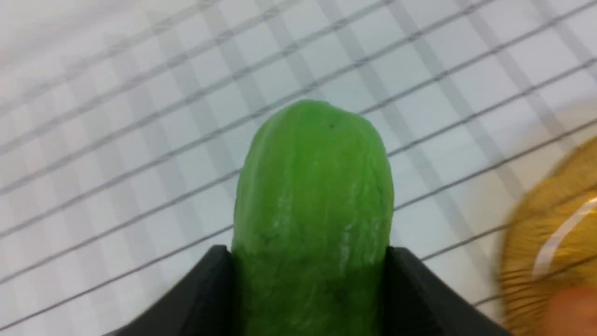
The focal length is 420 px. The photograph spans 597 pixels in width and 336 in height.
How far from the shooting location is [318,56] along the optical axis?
0.333 meters

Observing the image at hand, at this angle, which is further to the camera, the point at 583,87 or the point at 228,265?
the point at 583,87

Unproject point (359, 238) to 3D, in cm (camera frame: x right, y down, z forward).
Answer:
(1.4, 1.5, 9.7)

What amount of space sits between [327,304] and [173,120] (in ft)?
0.930

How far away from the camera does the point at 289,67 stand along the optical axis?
1.101ft

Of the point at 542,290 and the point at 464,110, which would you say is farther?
the point at 464,110

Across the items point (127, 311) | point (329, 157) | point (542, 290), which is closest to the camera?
point (329, 157)

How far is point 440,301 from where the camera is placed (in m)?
0.085

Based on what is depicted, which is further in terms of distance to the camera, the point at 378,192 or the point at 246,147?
the point at 246,147

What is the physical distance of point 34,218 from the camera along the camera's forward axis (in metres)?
0.353

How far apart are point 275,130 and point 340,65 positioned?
0.777 feet

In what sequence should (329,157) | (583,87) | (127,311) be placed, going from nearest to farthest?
(329,157), (583,87), (127,311)

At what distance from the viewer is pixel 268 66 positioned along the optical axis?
1.113 feet

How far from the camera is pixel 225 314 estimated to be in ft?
0.329

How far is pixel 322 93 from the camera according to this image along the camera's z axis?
0.326m

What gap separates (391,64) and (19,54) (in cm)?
33.4

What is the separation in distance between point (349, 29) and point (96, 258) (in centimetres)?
27.0

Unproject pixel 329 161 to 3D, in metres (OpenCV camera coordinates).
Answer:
(0.007, -0.003, 0.098)

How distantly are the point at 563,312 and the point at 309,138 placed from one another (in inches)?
9.66

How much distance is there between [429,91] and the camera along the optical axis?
1.019 ft

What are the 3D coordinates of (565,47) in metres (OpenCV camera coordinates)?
(0.188, -0.089, 0.300)

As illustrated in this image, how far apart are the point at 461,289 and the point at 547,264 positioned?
0.054 metres

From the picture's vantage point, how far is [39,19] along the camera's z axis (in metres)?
0.378
